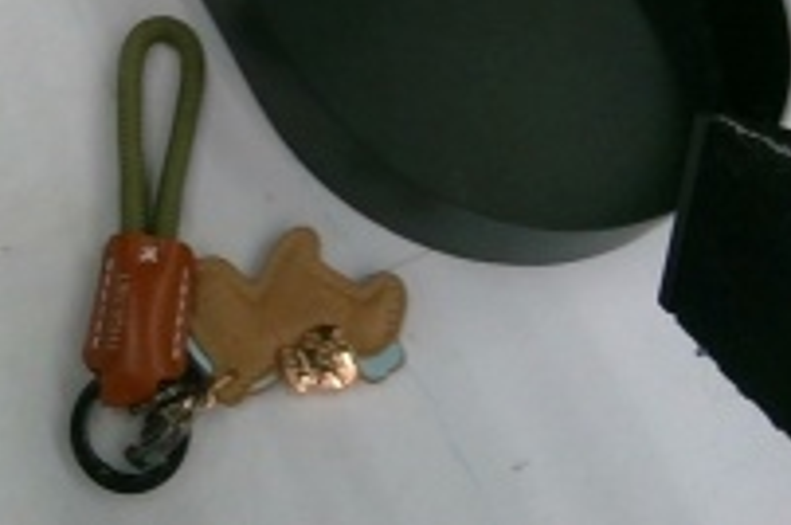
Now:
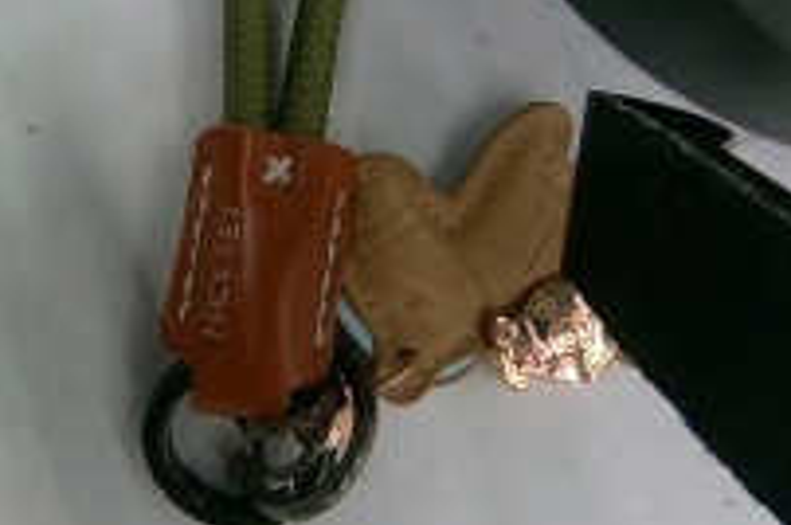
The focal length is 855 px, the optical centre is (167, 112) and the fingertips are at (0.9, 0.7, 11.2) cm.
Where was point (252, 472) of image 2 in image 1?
[140, 453]
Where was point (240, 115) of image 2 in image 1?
[128, 229]
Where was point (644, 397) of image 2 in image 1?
[388, 409]
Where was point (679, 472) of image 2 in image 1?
[416, 459]
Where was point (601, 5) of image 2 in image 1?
[334, 179]
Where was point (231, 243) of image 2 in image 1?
[122, 295]
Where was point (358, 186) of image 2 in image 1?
[198, 272]
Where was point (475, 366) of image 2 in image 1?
[276, 384]
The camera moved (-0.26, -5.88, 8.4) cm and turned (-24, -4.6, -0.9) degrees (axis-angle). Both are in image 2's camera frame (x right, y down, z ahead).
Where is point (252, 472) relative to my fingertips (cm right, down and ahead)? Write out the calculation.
Same point in image 1: (140, 453)
Lens distortion: small
Corrected for the turn = (140, 453) rotated by (24, 4.6, 0.9) degrees = (207, 78)
Shift in y = 78 − 472 = -394 px
Pixels from centre = 78 − 112 = -34 px
Depth = (focal length × move down − pixels from centre × move ahead) ÷ shift = (855 × (-5.88) − (-34) × 8.4) ÷ (-394) = (-5027.4 − (-285.6)) ÷ (-394) = -4741.8 ÷ (-394) = 12.0 cm
Right of the camera = (x − centre x) × depth ÷ focal length = (252 − 167) × 12.0 ÷ 855 = 1.2 cm
Down from the camera = (y − centre y) × depth ÷ focal length = (472 − 112) × 12.0 ÷ 855 = 5.1 cm
Offset = (right, down, depth) − fingertips = (1.2, 5.1, 12.0) − (0.9, 0.7, 11.2) = (0.3, 4.4, 0.8) cm
Between the fingers? no
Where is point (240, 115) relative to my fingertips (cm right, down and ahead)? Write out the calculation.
Same point in image 1: (128, 229)
Lens distortion: small
Corrected for the turn = (128, 229) rotated by (24, 4.6, 0.9) degrees = (199, -137)
Shift in y = -137 − 115 = -252 px
Pixels from centre = -137 − 112 = -249 px
Depth = (focal length × move down − pixels from centre × move ahead) ÷ shift = (855 × (-5.88) − (-249) × 8.4) ÷ (-252) = (-5027.4 − (-2091.6)) ÷ (-252) = -2935.8 ÷ (-252) = 11.7 cm
Right of the camera = (x − centre x) × depth ÷ focal length = (240 − 167) × 11.7 ÷ 855 = 1.0 cm
Down from the camera = (y − centre y) × depth ÷ focal length = (115 − 112) × 11.7 ÷ 855 = 0.0 cm
Offset = (right, down, depth) − fingertips = (1.0, 0.0, 11.7) − (0.9, 0.7, 11.2) = (0.1, -0.7, 0.5) cm
Between the fingers? maybe
